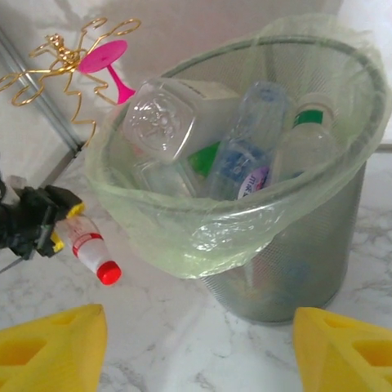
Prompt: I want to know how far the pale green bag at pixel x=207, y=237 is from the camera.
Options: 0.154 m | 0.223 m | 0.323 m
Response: 0.223 m

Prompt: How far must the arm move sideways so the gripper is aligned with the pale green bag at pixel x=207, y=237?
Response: 0.004 m to the right.

